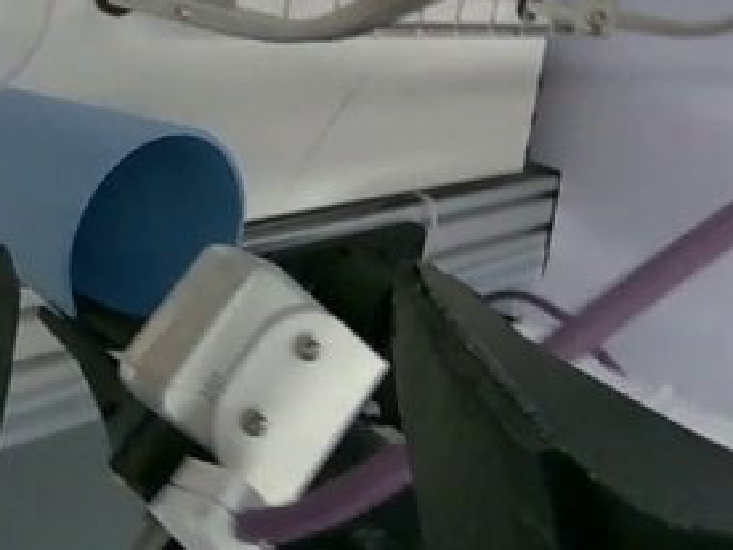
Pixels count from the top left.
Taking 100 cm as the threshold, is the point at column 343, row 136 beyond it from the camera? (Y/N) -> N
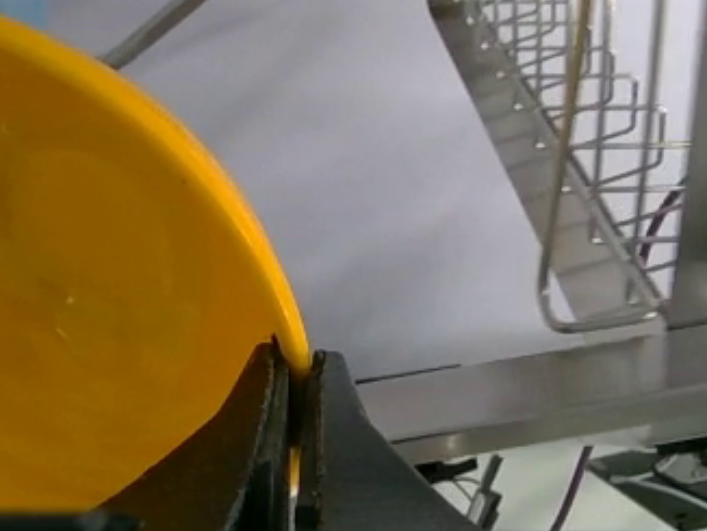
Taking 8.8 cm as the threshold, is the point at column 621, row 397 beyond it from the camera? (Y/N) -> Y
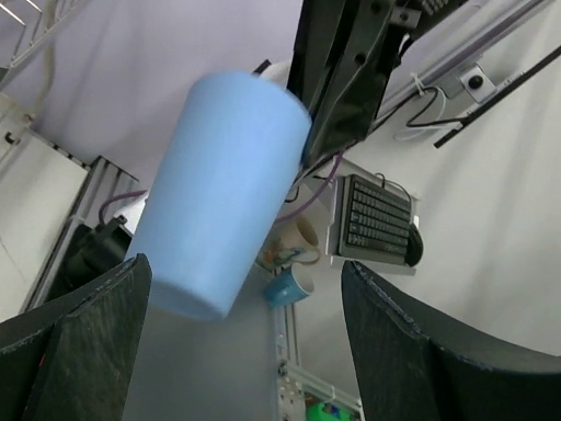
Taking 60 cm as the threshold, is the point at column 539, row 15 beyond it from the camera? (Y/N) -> Y
